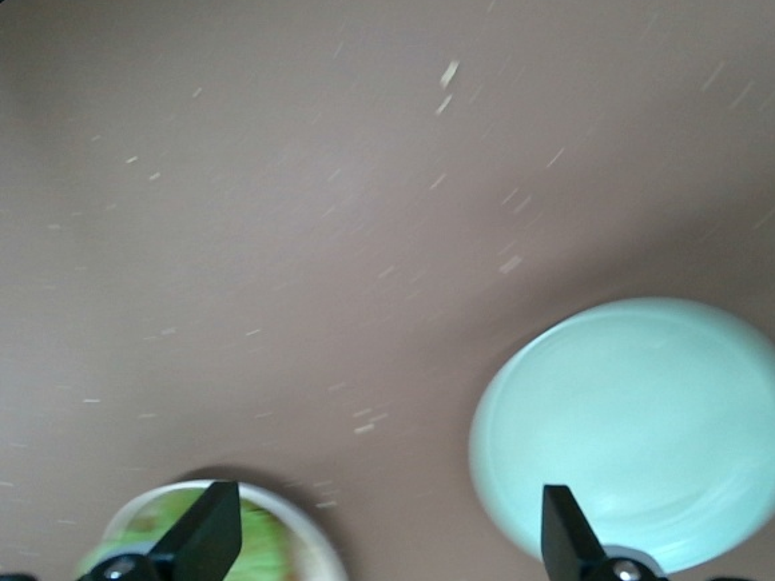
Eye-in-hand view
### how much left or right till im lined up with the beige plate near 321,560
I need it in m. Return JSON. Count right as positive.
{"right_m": -0.074}

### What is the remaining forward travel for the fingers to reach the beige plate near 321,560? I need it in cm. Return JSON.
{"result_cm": 22.8}

